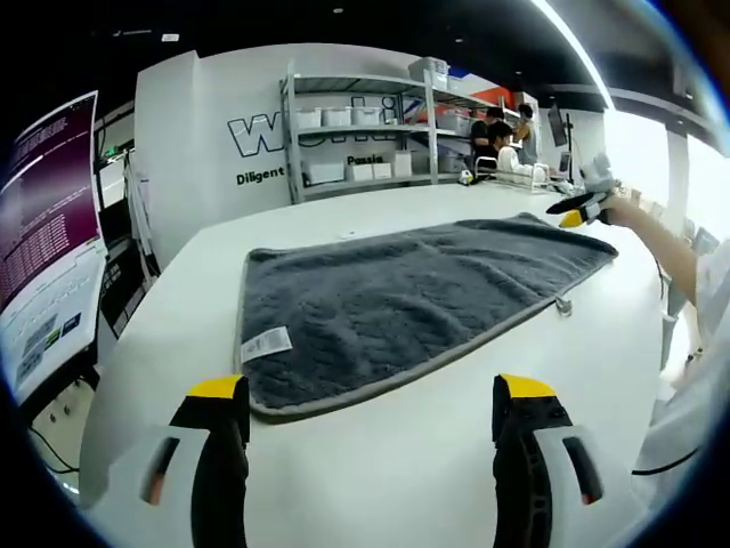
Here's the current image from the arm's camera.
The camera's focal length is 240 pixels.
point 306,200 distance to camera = 248cm
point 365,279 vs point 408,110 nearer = point 365,279
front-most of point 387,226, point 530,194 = point 387,226
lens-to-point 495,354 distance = 19cm
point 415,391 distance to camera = 17cm
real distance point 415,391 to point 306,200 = 258cm
